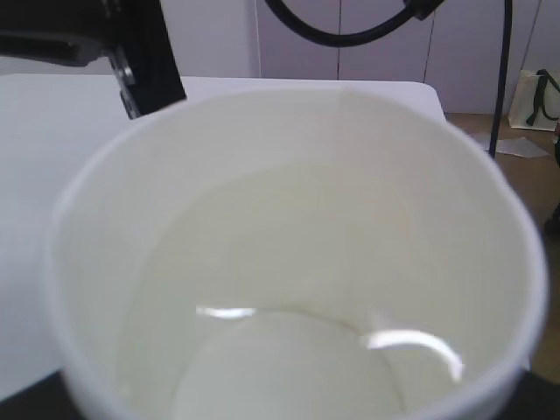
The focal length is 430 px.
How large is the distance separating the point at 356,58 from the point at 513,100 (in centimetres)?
85.6

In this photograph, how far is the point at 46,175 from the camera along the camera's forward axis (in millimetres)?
362

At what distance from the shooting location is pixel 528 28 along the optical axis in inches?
78.15

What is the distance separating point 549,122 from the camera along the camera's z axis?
2.16 metres

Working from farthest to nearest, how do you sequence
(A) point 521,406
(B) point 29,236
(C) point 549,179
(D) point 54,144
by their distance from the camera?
(C) point 549,179
(D) point 54,144
(B) point 29,236
(A) point 521,406

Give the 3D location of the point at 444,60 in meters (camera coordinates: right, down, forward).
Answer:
(0.732, -0.600, 1.927)

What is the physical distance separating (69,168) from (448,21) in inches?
73.20

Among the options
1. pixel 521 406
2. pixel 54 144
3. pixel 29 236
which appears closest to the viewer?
pixel 521 406

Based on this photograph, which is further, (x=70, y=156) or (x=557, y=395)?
(x=70, y=156)

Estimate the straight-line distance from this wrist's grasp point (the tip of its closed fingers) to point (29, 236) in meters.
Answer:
0.25

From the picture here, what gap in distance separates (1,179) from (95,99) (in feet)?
0.54

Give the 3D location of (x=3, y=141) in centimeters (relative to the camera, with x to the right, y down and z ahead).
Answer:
(-26.4, -5.2, 41.6)

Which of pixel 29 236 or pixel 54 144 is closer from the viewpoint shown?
pixel 29 236

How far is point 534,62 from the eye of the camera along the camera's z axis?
2.06 metres

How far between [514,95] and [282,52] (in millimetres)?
1177

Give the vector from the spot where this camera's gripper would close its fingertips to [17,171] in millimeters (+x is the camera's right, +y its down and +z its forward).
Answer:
(-226, -53, 249)

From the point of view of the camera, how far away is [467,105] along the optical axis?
2.02 metres

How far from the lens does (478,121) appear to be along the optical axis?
2014mm

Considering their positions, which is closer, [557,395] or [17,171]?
[557,395]

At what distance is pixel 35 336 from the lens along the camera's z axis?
232mm

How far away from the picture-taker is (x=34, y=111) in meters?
0.47

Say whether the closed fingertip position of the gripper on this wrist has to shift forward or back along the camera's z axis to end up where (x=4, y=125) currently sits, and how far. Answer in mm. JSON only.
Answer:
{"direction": "forward", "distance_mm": 325}

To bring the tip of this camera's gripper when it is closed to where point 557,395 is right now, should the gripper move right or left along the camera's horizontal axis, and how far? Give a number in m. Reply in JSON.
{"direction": "right", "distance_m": 0.040}

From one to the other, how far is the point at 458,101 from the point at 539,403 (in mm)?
2161

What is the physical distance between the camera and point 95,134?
42.0cm

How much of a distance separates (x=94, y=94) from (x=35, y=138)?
108mm

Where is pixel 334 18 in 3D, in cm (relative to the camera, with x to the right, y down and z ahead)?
(23.4, -75.7, 185.2)
